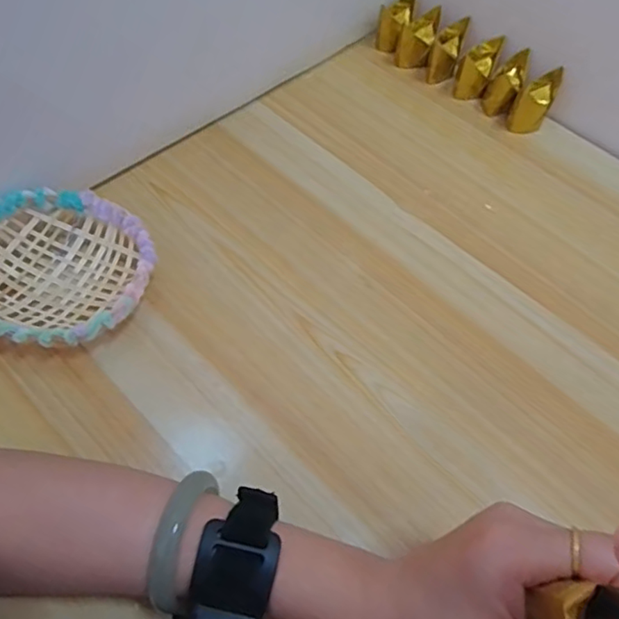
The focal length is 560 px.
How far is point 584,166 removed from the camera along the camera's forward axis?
515mm

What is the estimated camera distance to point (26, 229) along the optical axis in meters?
0.392

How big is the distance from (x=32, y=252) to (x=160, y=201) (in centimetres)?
10.3

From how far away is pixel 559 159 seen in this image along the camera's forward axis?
0.518 meters

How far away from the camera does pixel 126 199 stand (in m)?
0.436

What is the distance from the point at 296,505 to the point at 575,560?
0.162 meters

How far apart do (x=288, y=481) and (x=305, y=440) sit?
0.028m

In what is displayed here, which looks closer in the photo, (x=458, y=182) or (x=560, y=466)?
(x=560, y=466)

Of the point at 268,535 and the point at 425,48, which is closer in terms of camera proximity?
the point at 268,535

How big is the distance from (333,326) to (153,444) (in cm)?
14.5

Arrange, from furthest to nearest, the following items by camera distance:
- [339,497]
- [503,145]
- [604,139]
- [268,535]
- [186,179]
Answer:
1. [604,139]
2. [503,145]
3. [186,179]
4. [339,497]
5. [268,535]

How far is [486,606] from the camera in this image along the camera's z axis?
0.201 m

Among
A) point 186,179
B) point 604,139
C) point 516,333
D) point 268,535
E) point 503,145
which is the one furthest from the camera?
point 604,139

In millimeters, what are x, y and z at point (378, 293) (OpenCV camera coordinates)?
(52, -12, 416)

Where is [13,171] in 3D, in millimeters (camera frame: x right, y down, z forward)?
(-292, -136, 546)

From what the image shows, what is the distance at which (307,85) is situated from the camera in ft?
1.797

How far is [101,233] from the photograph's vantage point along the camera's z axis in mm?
402

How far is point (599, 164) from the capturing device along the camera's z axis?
517mm

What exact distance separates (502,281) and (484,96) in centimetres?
22.2

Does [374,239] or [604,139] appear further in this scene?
[604,139]

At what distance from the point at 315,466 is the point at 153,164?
285mm

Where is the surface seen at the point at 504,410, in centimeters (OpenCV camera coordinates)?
(12.9, 6.7, 36.8)

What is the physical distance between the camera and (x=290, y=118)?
1.681 ft
